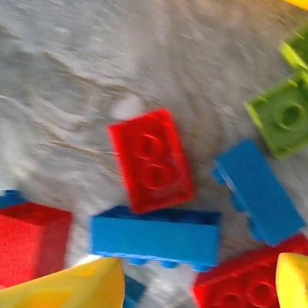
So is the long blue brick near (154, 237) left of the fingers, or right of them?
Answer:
left
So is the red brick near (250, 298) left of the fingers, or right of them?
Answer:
right
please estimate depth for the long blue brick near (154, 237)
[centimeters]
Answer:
14.3
